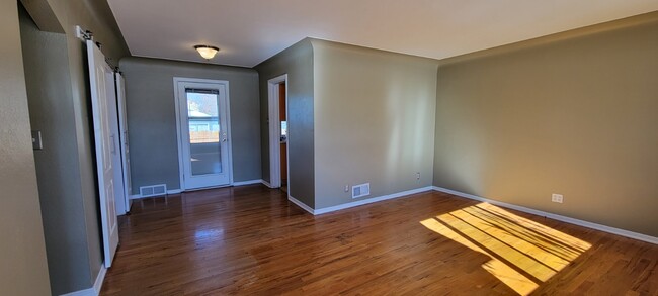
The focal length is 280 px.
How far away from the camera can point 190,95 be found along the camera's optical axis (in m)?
5.17

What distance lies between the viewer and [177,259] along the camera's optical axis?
2754mm

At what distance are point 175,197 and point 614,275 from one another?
563cm

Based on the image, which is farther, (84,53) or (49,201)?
(84,53)

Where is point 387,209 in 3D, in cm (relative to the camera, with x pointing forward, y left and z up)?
(420, -86, -91)

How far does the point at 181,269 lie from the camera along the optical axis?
8.46 ft

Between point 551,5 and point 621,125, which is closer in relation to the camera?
point 551,5

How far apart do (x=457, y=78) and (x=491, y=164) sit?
4.98ft

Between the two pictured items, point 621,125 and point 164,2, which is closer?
point 164,2

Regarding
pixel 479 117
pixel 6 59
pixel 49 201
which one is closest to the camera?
pixel 6 59

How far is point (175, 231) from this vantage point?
3408 millimetres

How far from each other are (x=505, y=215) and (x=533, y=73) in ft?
6.44

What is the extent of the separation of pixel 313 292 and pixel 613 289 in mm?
2394

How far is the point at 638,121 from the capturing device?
307 cm

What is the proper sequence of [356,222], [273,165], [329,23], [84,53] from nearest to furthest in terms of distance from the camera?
1. [84,53]
2. [329,23]
3. [356,222]
4. [273,165]

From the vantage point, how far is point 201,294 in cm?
222

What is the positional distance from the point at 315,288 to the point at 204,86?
431cm

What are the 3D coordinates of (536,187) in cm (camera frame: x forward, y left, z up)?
(392, -285, -54)

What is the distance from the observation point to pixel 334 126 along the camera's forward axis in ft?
13.2

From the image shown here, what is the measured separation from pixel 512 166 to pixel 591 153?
901mm

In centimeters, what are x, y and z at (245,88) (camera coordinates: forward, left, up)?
(559, 164, 117)

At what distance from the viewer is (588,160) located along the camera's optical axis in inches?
135

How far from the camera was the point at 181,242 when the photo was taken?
310 centimetres
